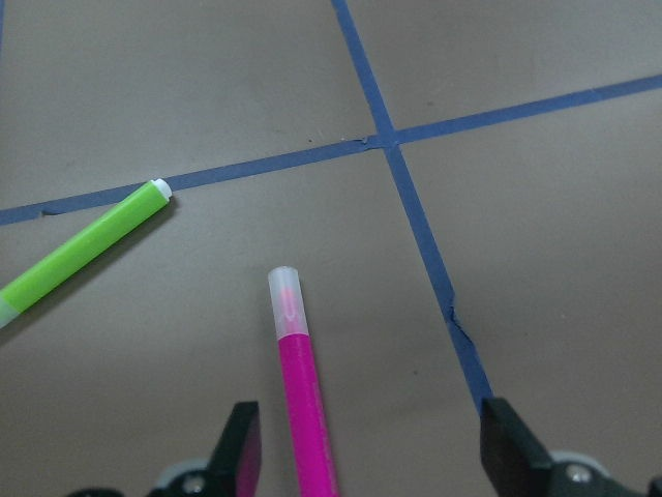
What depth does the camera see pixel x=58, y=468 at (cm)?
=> Roughly 21 centimeters.
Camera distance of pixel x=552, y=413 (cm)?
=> 22 centimeters or so.
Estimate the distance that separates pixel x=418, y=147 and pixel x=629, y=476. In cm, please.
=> They're about 19 centimeters apart.
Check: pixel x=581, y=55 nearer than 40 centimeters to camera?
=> Yes.
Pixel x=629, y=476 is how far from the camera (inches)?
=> I'd say 8 inches.
